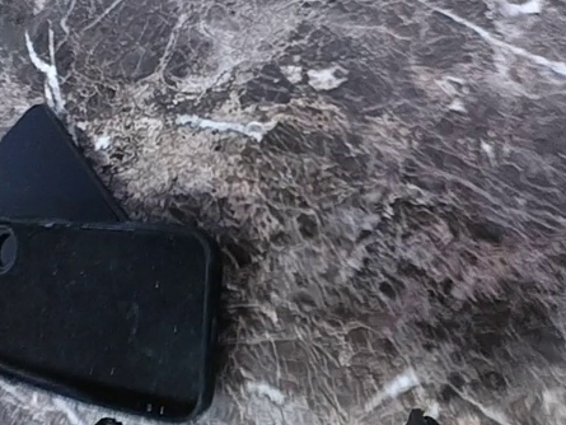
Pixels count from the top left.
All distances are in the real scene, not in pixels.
Next, the distance between point [173, 148] and point [552, 406].
19.3 cm.

What's the distance to point [15, 230] from the camera position?
18.0 cm.

What's the 3D distance point [15, 230] to point [361, 272]?
15.8 cm.

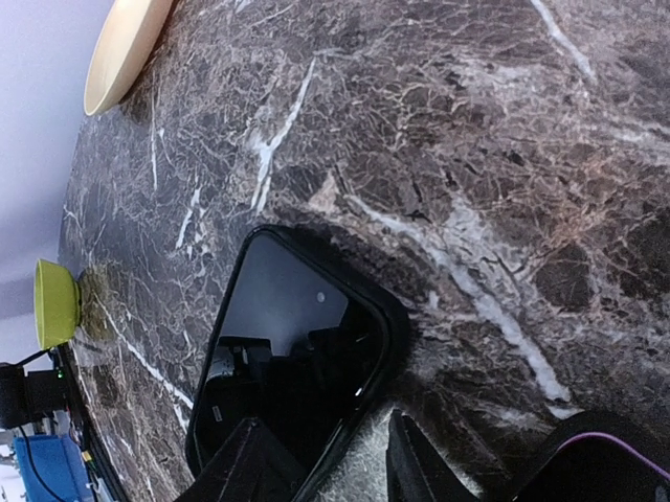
Next, the distance between point [506, 292] and point [553, 480].
5.3 cm.

What's the distance to point [110, 346] from the camera position?
28.0 cm.

What's the 3D distance point [237, 367] to point [110, 346]?
21.5 cm.

